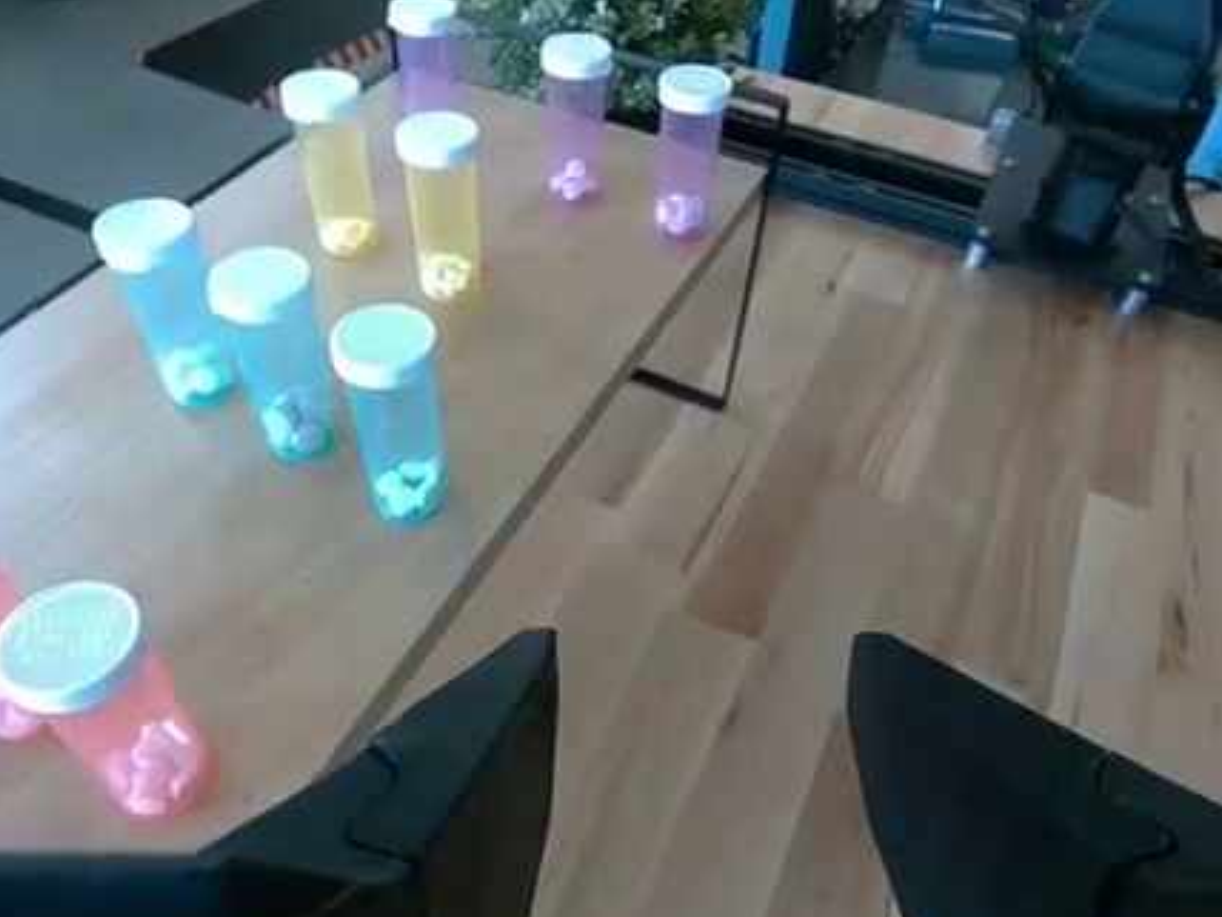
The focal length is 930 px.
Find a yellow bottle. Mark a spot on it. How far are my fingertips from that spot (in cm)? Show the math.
Where the fingertips would meet: at (722, 678), depth ≈ 11.0 cm
Yellow bottle: at (438, 135), depth ≈ 29.8 cm
Ahead = object depth - fingertip depth = 29.8 - 11.0 = 18.8 cm
Right of the fingertips ≈ -7.4 cm
Down from the fingertips ≈ -14.2 cm
Straight-line distance = sqrt(ahead^2 + right^2 + down^2) = sqrt(18.8^2 + (-7.4)^2 + (-14.2)^2) = 24.7 cm
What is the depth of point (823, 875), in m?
0.36
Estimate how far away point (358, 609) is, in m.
0.25
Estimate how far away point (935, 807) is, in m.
0.08
